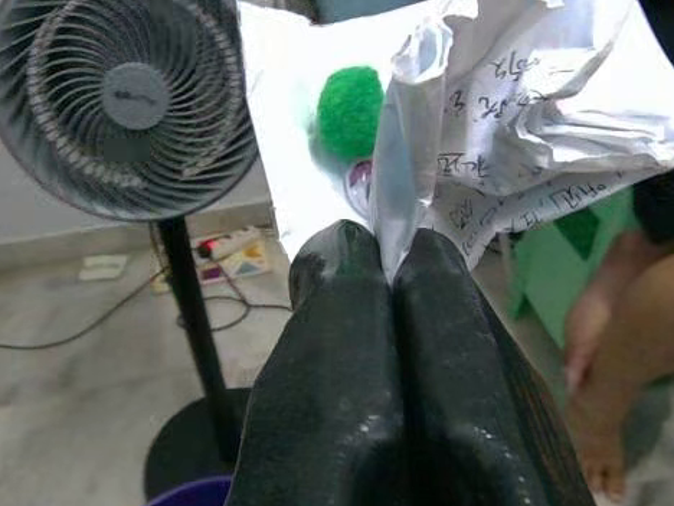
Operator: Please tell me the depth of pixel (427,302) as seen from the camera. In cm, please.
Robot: About 7.1 cm.
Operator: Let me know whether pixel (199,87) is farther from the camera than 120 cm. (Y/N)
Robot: N.
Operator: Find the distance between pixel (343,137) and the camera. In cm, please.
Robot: About 11.8 cm.
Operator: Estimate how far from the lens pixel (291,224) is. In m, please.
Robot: About 0.109 m.
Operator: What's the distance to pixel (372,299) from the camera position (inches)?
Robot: About 2.7 in.
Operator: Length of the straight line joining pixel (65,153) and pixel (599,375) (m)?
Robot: About 0.717 m.
